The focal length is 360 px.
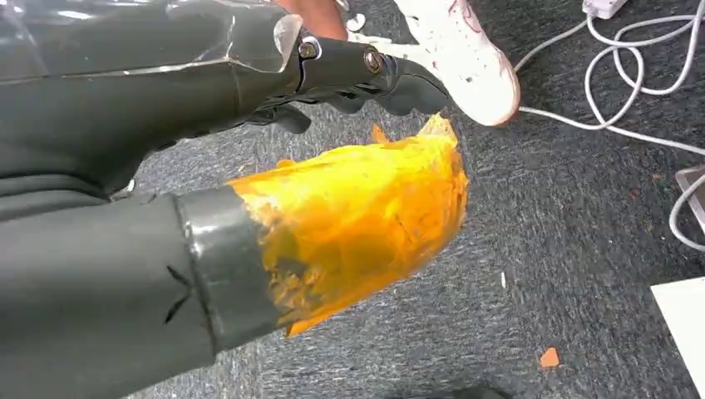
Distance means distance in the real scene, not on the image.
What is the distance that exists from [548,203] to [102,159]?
1.918ft

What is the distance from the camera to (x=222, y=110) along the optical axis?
0.360 feet

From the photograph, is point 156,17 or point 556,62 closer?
point 156,17

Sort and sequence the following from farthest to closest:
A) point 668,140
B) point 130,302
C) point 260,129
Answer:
point 260,129
point 668,140
point 130,302

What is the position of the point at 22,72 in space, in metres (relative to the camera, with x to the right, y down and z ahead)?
(-0.076, -0.029, 0.080)

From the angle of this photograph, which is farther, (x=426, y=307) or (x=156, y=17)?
(x=426, y=307)

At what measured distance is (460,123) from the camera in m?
0.639

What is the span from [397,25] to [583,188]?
487mm

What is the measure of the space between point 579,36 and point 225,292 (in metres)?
0.725

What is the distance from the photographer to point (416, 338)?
0.569m

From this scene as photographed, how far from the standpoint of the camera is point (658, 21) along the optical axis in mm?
556

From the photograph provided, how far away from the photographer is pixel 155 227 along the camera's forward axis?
3.06 inches

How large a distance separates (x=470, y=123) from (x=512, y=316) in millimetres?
328

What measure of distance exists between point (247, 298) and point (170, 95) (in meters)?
0.060

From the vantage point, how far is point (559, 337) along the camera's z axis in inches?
19.52

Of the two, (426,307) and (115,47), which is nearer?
(115,47)

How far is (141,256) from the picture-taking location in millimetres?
74

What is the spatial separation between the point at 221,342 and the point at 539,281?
0.542 meters

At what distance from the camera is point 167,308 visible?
7.5 centimetres

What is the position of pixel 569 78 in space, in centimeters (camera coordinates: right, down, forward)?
(35.1, -20.5, 58.7)

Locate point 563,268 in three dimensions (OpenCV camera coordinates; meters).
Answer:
(0.300, 0.098, 0.519)

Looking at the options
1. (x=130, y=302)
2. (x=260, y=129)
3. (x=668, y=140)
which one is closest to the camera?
(x=130, y=302)

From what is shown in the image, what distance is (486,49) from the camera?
0.516 meters
